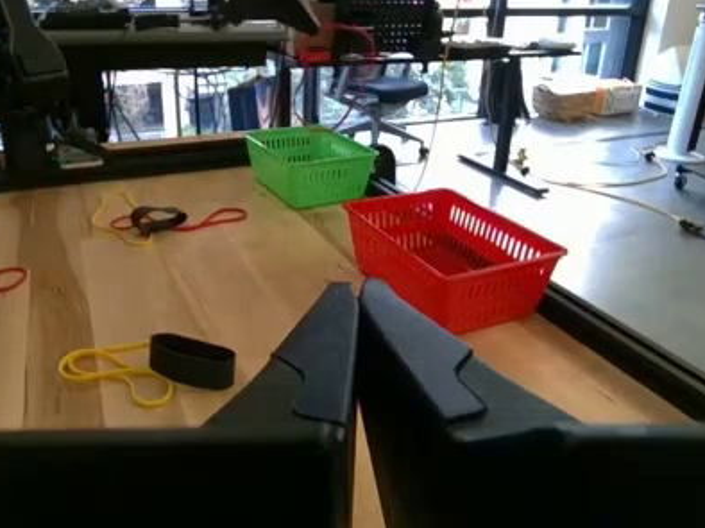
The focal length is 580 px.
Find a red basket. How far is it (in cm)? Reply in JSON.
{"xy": [476, 253], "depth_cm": 50.0}
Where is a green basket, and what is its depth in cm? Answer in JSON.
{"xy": [314, 163], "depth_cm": 61.6}
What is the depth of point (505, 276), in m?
0.395
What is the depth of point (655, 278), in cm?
227.1
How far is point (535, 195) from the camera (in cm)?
310.5
